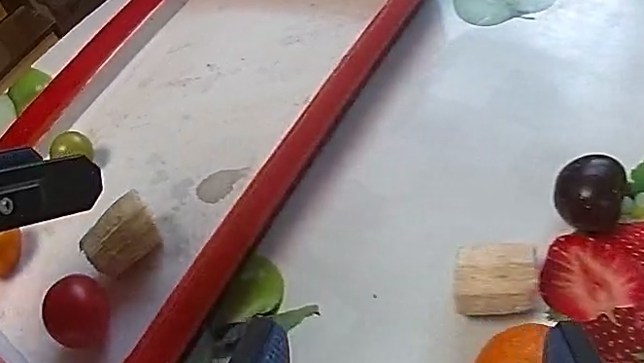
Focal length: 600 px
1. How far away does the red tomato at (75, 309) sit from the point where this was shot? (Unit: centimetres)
21.4 centimetres
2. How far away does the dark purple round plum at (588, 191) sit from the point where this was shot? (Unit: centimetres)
20.2 centimetres
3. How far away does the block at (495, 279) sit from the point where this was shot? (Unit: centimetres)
18.8 centimetres
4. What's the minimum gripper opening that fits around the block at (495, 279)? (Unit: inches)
1.0 inches
